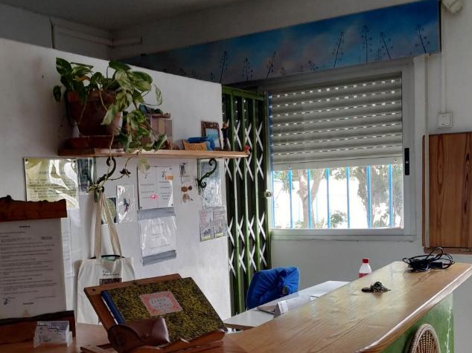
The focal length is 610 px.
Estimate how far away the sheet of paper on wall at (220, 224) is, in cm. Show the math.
Endpoints: (218, 206), (221, 237)
True size ~ 19.9 cm
Size in the image = sqrt((221 - 218)**2 + (237 - 206)**2) = 31 px
Depth = focal length * true size / size in the image = 610 * 19.9 / 31 = 391.6 cm
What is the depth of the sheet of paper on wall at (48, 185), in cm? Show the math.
Endpoints: (24, 182), (78, 183)
True size ~ 23.3 cm
Size in the image = sqrt((78 - 24)**2 + (183 - 182)**2) = 54 px
Depth = focal length * true size / size in the image = 610 * 23.3 / 54 = 263.2 cm
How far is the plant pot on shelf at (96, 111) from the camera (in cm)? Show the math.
Endpoints: (67, 117), (120, 117)
True size ~ 22.3 cm
Size in the image = 120 - 67 = 53 px
Depth = focal length * true size / size in the image = 610 * 22.3 / 53 = 256.7 cm
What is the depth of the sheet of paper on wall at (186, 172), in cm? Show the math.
Endpoints: (187, 161), (187, 185)
True size ~ 14.0 cm
Size in the image = 185 - 161 = 24 px
Depth = focal length * true size / size in the image = 610 * 14.0 / 24 = 355.8 cm
